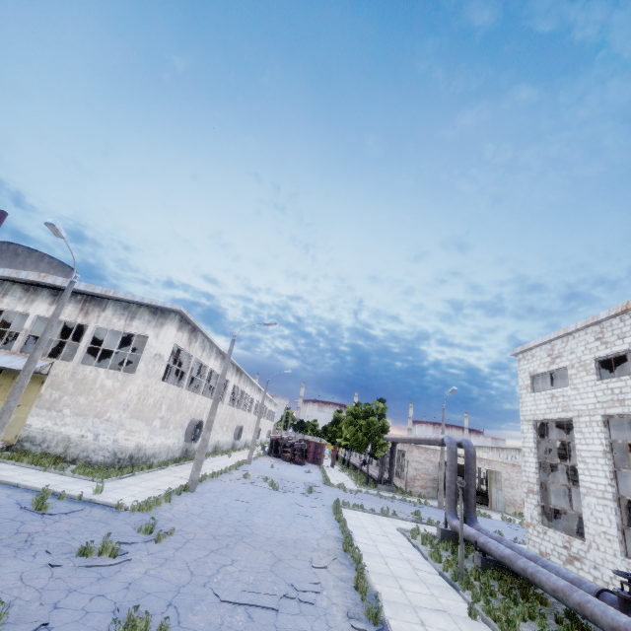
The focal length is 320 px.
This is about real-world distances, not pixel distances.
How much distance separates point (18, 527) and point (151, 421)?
11362 mm

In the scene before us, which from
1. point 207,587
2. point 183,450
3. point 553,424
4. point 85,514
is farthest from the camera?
point 183,450

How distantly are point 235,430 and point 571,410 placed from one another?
37.8m

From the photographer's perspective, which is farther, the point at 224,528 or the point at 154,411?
the point at 154,411

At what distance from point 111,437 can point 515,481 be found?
3885 centimetres

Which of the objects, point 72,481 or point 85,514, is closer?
point 85,514

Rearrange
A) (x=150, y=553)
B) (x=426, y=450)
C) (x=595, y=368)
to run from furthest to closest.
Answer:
(x=426, y=450) > (x=595, y=368) > (x=150, y=553)

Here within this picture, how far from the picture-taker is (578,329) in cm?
1552

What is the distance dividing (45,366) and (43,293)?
206 inches

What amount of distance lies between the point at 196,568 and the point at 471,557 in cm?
1295

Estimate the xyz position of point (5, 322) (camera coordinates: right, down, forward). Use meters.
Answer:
(-24.72, 0.59, 25.16)

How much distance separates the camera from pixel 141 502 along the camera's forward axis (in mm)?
12258

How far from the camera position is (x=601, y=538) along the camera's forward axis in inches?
499

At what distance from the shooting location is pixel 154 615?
634cm

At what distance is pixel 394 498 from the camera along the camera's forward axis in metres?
28.0

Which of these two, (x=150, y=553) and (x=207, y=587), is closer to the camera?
(x=207, y=587)

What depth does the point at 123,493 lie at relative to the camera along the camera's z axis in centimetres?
1419

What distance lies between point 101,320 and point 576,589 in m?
25.6

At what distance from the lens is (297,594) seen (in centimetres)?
829

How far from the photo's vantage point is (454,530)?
15.6 meters

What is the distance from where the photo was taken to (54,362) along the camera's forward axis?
64.8ft

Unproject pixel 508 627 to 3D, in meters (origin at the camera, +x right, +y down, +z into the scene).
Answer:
(4.89, 7.92, 8.01)

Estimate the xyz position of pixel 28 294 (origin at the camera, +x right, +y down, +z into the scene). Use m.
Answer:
(-19.44, -1.43, 21.34)
